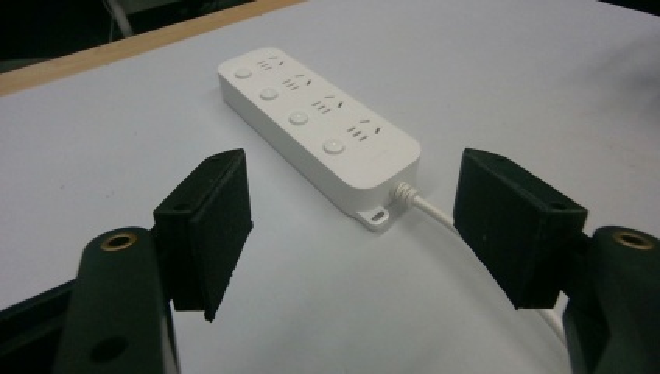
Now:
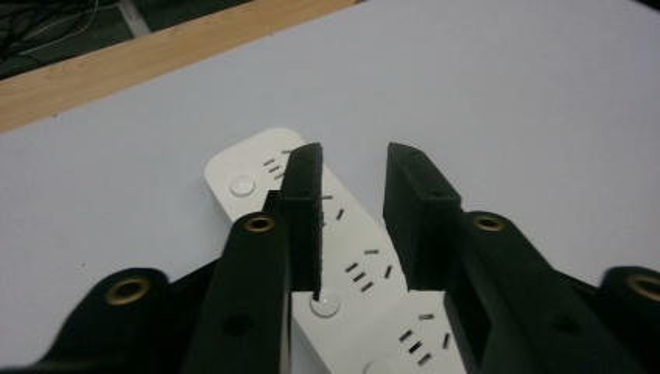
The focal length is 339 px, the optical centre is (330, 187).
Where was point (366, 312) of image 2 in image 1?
[326, 121]
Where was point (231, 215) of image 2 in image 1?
[236, 87]
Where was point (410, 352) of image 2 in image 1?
[354, 135]
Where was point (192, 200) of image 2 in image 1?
[208, 100]
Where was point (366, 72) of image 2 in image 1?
[330, 31]
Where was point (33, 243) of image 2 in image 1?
[100, 127]
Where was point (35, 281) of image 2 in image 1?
[103, 144]
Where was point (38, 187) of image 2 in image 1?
[99, 101]
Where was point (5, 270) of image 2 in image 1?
[83, 140]
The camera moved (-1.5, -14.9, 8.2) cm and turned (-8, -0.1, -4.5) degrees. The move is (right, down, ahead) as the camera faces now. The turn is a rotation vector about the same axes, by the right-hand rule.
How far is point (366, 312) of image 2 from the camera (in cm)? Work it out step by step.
Match in image 1: (326, 121)
Lens distortion: small
Without the rotation = (326, 121) rotated by (8, 0.1, 4.5) degrees = (334, 70)
Parallax in y = 70 - 312 = -242 px
Pixels from centre = 70 - 187 = -117 px
Depth = (focal length * move down - pixels from centre * move ahead) / parallax = (339 * (-14.9) - (-117) * 8.2) / (-242) = (-5051.1 - (-959.4)) / (-242) = -4091.7 / (-242) = 16.9 cm
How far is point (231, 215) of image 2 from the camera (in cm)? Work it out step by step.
Match in image 1: (236, 87)
Lens distortion: small
Without the rotation = (236, 87) rotated by (8, 0.1, 4.5) degrees = (242, 25)
Parallax in y = 25 - 215 = -190 px
Pixels from centre = 25 - 187 = -162 px
Depth = (focal length * move down - pixels from centre * move ahead) / parallax = (339 * (-14.9) - (-162) * 8.2) / (-190) = (-5051.1 - (-1328.4)) / (-190) = -3722.7 / (-190) = 19.6 cm
